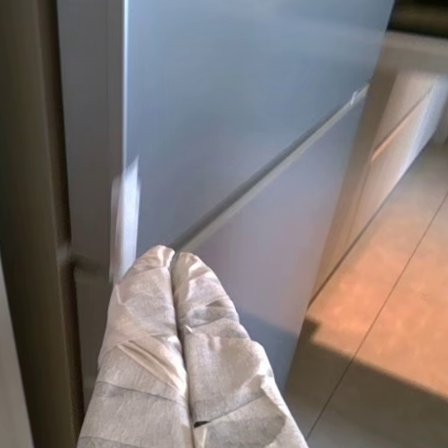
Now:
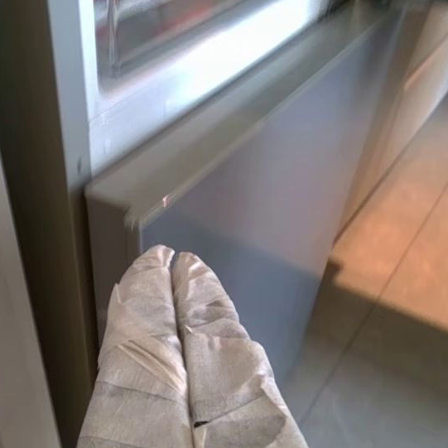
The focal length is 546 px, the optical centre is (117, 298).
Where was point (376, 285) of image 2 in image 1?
[351, 343]
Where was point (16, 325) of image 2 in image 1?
[5, 392]
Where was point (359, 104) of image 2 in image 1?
[327, 181]
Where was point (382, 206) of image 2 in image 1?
[356, 267]
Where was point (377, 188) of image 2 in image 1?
[350, 249]
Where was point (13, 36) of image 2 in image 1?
[13, 137]
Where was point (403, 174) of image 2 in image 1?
[375, 236]
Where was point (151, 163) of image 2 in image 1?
hidden
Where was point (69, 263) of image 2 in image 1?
[58, 334]
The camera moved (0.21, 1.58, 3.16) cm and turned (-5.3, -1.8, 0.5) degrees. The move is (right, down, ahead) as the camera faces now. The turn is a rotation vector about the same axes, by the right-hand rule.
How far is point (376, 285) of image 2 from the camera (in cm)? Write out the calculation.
Same point in image 1: (351, 343)
Lens distortion: small
Without the rotation = (351, 343) rotated by (5.3, 1.8, -0.5) degrees = (371, 291)
Parallax in y = 291 - 285 = 6 px, too small to triangulate
Depth by eye ≈ 142.6 cm
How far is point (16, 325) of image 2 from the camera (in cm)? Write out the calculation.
Same point in image 1: (5, 392)
Lens distortion: small
Without the rotation = (5, 392) rotated by (5.3, 1.8, -0.5) degrees = (25, 341)
Parallax in y = 341 - 325 = 16 px
Pixels from centre = 341 - 298 = 43 px
Depth = (focal length * move down - pixels from centre * move ahead) / parallax = (546 * 1.58 - 43 * 3.16) / 16 = (862.68 - 135.88) / 16 = 726.8 / 16 = 45.4 cm
